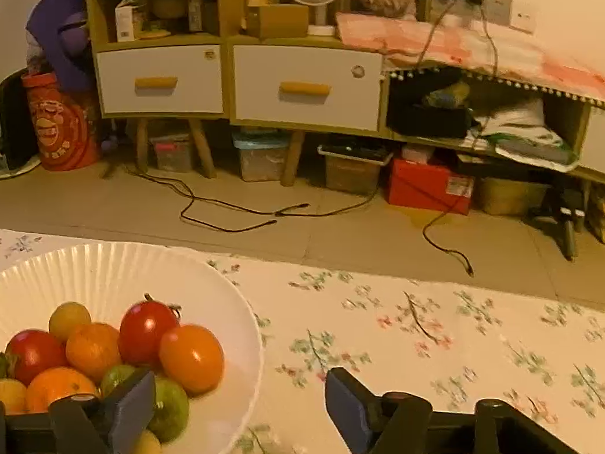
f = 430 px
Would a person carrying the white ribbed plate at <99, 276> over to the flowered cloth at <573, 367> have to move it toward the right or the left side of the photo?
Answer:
right
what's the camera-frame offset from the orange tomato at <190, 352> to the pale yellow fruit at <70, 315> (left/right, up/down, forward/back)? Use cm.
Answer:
left 8.1 centimetres, up 1.3 centimetres, forward 4.3 centimetres
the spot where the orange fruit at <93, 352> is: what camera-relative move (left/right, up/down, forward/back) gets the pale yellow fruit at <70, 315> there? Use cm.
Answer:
right 2.3 centimetres, down 1.8 centimetres, back 2.2 centimetres
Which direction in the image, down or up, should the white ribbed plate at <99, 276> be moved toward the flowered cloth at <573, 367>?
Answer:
down
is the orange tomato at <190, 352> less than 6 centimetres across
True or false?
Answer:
true
